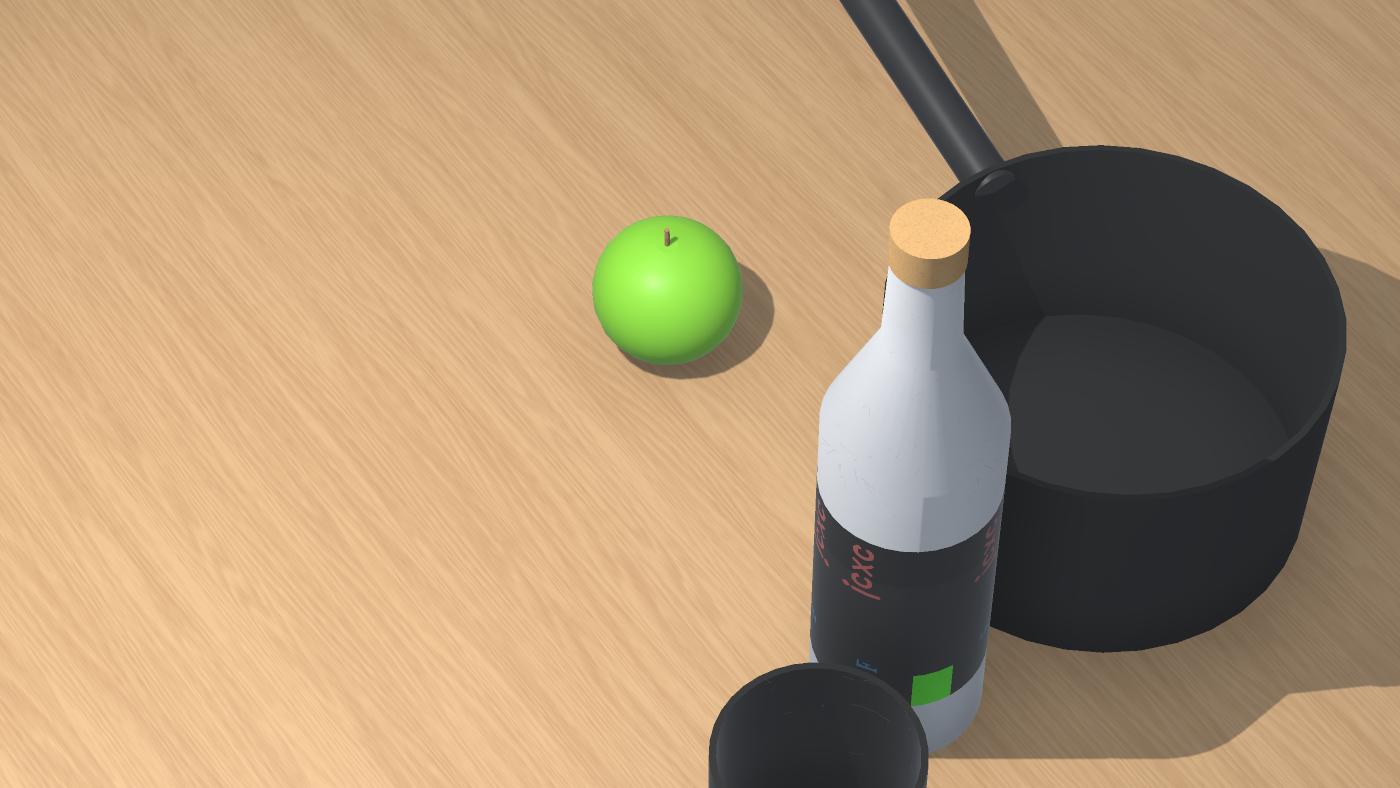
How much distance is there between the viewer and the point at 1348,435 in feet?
5.378

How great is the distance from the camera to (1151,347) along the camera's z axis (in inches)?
65.62

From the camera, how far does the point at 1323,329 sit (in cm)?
156.2

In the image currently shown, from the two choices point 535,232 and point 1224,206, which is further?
point 535,232

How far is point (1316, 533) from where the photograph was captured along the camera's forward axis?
1.604 m

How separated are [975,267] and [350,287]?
0.984 feet

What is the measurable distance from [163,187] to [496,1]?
0.203m

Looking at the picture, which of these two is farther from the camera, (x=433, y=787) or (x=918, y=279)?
(x=433, y=787)

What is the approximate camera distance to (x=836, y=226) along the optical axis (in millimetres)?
1719

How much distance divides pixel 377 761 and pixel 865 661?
0.218 metres

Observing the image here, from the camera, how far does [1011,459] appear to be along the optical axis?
1625mm

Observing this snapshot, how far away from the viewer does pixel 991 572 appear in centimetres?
146.0

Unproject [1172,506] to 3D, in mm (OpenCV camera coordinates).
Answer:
(196, 47, 1478)

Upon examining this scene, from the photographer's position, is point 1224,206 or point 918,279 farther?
point 1224,206

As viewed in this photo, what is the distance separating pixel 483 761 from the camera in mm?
1528

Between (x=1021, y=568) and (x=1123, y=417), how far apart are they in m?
0.142

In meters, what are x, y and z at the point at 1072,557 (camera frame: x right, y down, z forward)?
(0.158, 0.069, 1.508)
